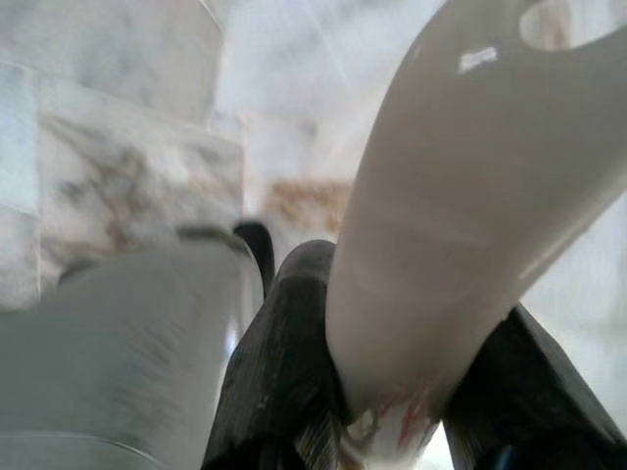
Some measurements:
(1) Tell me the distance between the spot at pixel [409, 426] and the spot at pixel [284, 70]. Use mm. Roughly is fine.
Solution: 613 mm
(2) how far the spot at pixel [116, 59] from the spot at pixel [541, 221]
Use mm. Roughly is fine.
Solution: 672 mm
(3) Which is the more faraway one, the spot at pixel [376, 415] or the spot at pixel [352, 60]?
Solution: the spot at pixel [352, 60]
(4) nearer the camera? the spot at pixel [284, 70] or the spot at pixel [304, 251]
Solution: the spot at pixel [304, 251]
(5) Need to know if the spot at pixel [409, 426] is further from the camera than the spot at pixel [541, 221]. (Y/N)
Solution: N
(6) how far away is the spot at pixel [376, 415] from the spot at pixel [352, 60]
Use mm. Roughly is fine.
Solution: 620 mm
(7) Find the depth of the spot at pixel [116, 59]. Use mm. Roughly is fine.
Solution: 603 mm
